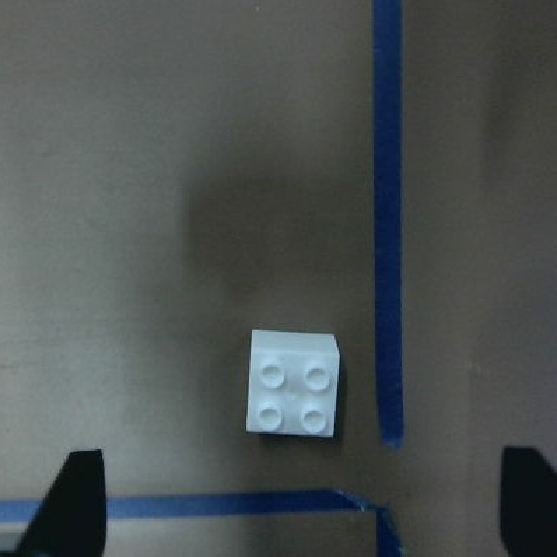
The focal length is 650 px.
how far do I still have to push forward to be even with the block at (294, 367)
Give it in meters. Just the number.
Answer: 0.082
